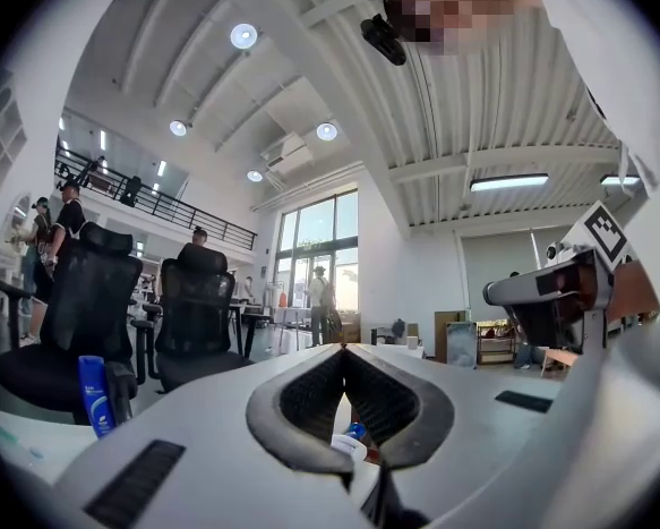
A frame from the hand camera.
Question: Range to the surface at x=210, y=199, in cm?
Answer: Estimated at 540.4 centimetres.

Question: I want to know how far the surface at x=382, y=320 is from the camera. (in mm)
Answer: 3865 millimetres from the camera.

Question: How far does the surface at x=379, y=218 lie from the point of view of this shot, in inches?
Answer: Close to 177.4 inches.

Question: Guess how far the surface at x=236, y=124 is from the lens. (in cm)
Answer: Somewhere near 440.3 centimetres.

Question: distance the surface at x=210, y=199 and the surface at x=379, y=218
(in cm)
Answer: It comes to 599.8 centimetres.

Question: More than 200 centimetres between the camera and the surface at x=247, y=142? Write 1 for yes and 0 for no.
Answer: 1

